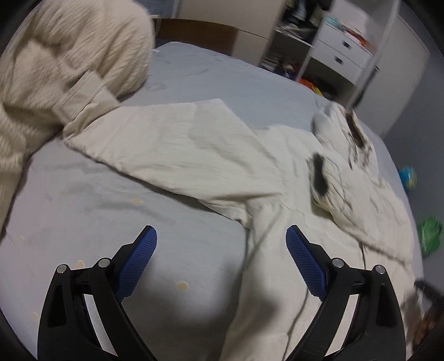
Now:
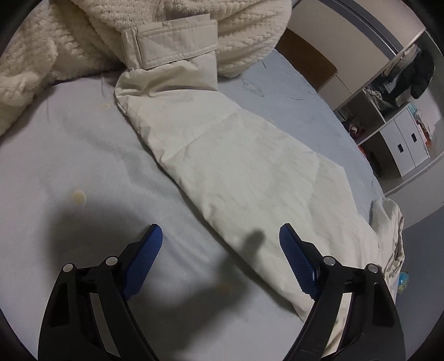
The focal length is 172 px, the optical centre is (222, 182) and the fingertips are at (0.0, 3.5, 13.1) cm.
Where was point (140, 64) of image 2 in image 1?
[69, 119]
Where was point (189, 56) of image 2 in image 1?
[89, 100]
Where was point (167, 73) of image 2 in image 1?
[83, 116]
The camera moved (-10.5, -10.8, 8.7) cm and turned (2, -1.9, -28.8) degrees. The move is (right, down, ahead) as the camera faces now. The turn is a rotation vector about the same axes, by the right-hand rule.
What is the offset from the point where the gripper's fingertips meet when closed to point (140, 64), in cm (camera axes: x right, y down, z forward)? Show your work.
In image 1: (69, 119)
Lens distortion: too large to triangulate
Depth by eye ≈ 14.5 cm
Right of the camera ≈ -9.3 cm
Down from the camera ≈ -13.5 cm
From the fingertips = (right, down, depth) - fingertips = (-9.3, -13.5, 14.5) - (0.0, 3.5, 13.1) = (-9.3, -17.0, 1.4) cm
If I closed now, would that point be between the fingertips? no
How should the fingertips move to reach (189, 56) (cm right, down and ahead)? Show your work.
In image 1: (89, 100)
Lens distortion: too large to triangulate
Depth by eye ≈ 16.3 cm
Right of the camera ≈ -4.0 cm
Down from the camera ≈ -15.2 cm
From the fingertips = (right, down, depth) - fingertips = (-4.0, -15.2, 16.3) - (0.0, 3.5, 13.1) = (-4.0, -18.7, 3.2) cm
If I closed now, would that point be between the fingertips? no
